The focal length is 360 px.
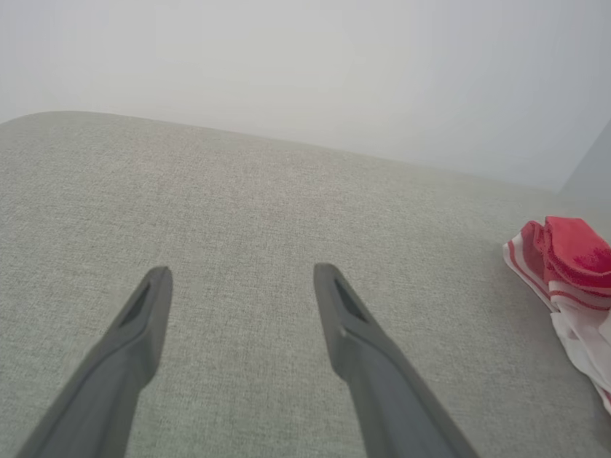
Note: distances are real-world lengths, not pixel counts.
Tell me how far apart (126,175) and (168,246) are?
4.31 inches

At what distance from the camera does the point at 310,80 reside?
0.622 meters

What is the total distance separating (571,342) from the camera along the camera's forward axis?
24.9 centimetres

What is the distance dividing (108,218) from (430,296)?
0.241 meters

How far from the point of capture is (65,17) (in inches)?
21.02

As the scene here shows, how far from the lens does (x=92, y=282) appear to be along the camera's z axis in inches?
8.02

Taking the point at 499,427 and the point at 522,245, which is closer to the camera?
the point at 499,427

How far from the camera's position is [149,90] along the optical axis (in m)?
0.610

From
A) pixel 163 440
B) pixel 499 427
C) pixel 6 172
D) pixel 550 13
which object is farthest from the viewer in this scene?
pixel 550 13

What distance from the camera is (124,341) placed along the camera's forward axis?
2.81 inches

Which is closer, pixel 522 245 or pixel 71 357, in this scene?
pixel 71 357

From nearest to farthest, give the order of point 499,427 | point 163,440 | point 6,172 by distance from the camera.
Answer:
point 163,440
point 499,427
point 6,172

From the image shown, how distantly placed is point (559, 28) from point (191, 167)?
617 millimetres

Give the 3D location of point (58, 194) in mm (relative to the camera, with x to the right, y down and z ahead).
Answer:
(-202, -29, 266)

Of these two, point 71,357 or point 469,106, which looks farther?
point 469,106

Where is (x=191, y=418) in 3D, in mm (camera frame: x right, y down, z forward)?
(-55, 92, 162)

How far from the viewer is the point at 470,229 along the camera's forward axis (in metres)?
0.339

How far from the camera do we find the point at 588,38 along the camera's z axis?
2.001 ft

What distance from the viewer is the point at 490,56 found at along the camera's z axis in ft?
2.029

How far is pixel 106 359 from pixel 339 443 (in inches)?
5.65

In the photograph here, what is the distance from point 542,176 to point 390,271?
633 mm

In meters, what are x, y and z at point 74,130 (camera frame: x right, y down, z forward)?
(-0.262, -0.114, 0.373)

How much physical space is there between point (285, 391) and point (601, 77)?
2.468 ft
